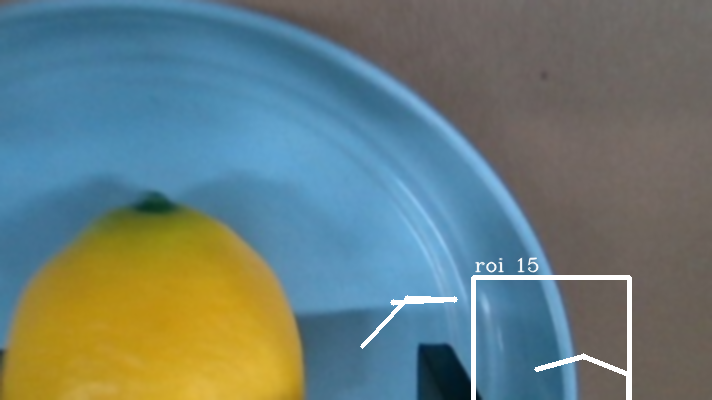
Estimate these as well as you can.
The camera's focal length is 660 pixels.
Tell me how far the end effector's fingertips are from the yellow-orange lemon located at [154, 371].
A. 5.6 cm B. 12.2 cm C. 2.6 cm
A.
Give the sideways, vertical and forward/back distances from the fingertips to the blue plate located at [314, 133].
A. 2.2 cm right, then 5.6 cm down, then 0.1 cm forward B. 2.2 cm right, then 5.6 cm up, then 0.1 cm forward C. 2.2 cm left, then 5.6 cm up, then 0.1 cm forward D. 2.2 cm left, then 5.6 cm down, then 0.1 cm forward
B.
